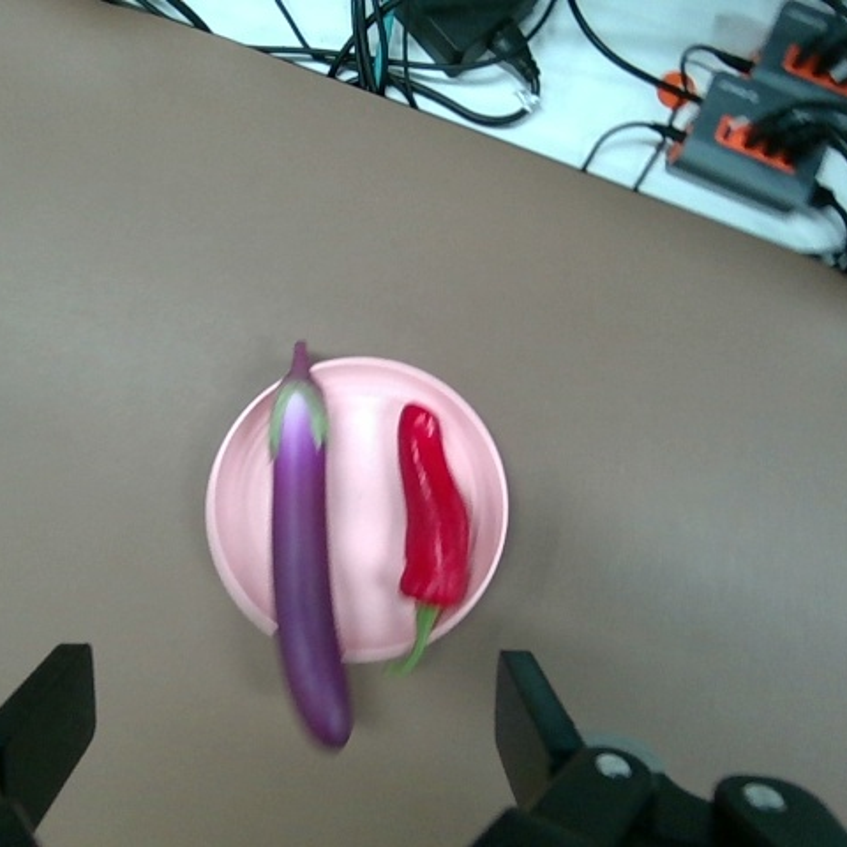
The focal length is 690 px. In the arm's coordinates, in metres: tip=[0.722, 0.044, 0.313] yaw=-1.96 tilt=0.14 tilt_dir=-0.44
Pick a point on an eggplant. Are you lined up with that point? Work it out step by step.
Eggplant: at (306, 567)
Going straight down, the gripper lands at: (321, 555)
Offset right in the image ≈ -0.009 m
Offset up in the image ≈ -0.006 m
Image right, in the arm's axes = (cos(yaw), sin(yaw)) = (cos(-1.96), sin(-1.96)) = (-0.379, -0.925)
Image up, in the arm's axes = (-sin(yaw), cos(yaw)) = (0.925, -0.379)
Move = offset right × image right + offset up × image up = -0.009 × (-0.379, -0.925) + (-0.006) × (0.925, -0.379) = (-0.002, 0.011) m
Target = tip + move = (0.722, 0.044) + (-0.002, 0.011) = (0.720, 0.055) m
Distance to move = √((-0.002)² + 0.011²) = 0.011 m
Lined up (within 0.02 m)? 0.011 < 0.02, so yes
